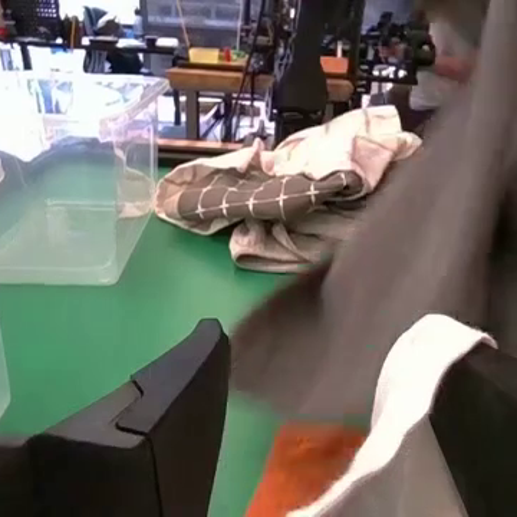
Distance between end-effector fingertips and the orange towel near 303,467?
Measured from the fingertips, the orange towel near 303,467 is 17.3 cm away.

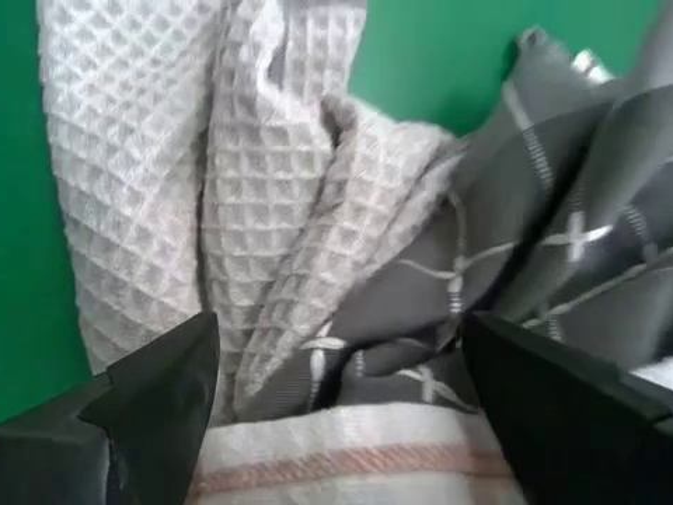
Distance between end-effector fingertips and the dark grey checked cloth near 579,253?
Measured from the fingertips, the dark grey checked cloth near 579,253 is 5.7 cm away.

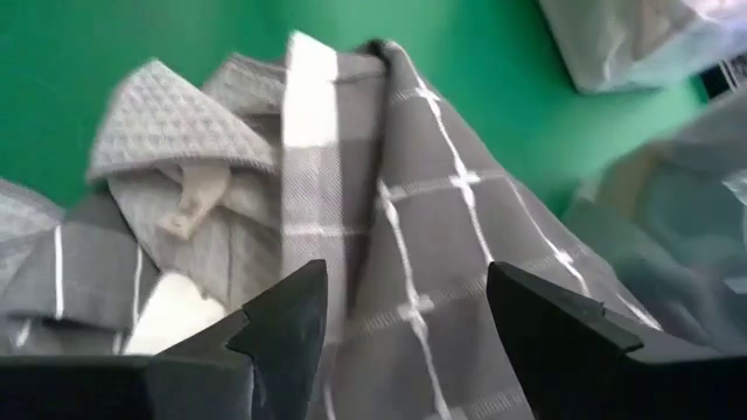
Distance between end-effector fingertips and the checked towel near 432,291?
Measured from the fingertips, the checked towel near 432,291 is 1.2 cm away.

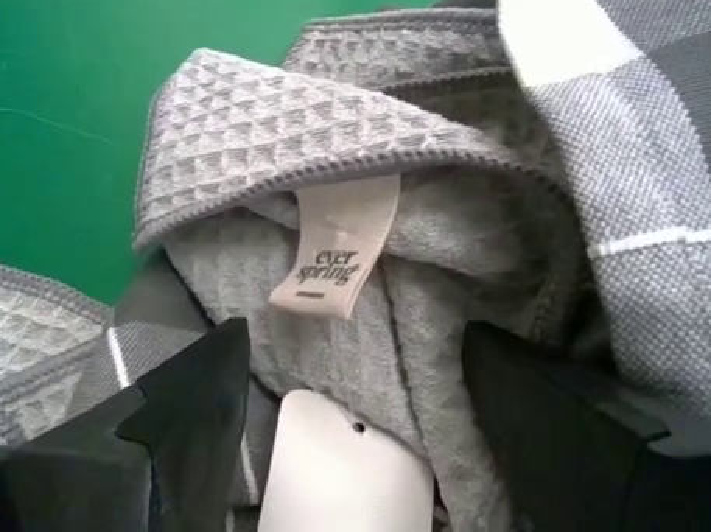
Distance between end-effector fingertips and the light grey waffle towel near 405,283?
Measured from the fingertips, the light grey waffle towel near 405,283 is 1.5 cm away.

